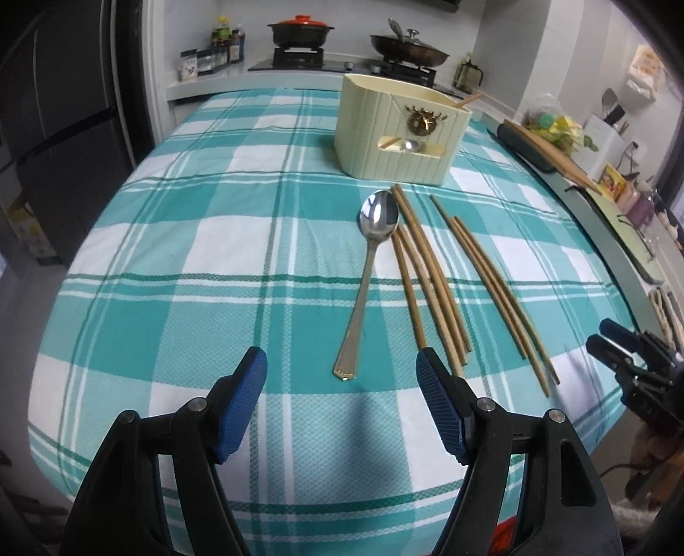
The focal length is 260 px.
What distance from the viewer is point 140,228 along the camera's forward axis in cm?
22.9

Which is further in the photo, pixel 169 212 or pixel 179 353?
pixel 169 212

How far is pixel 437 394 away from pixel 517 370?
0.532 feet

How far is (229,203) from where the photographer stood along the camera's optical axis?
266 millimetres

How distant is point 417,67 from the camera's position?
2.428 feet

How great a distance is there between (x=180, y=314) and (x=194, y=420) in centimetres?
14.5

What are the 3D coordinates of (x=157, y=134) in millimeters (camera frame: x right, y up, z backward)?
(-550, 450, -559)

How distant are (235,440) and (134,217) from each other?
30.0cm

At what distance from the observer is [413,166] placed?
0.32 m

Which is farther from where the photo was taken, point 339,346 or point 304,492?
point 339,346

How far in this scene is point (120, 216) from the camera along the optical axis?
0.775ft

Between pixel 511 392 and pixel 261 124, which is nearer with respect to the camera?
pixel 511 392

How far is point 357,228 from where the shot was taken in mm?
266

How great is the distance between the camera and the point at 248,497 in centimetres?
11.2

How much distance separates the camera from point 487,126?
64.9 centimetres

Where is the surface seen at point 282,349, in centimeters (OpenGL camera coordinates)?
(-4.0, -4.6, -17.9)

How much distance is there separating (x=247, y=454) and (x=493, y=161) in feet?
2.15

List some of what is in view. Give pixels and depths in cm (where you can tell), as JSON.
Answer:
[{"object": "steel spoon", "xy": [367, 273], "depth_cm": 22.9}, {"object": "red-lidded pot", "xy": [301, 30]}, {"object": "lidded pan", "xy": [408, 47]}, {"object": "cream utensil holder", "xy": [397, 132], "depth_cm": 27.3}, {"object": "teal checked tablecloth", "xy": [192, 239], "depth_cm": 22.9}]
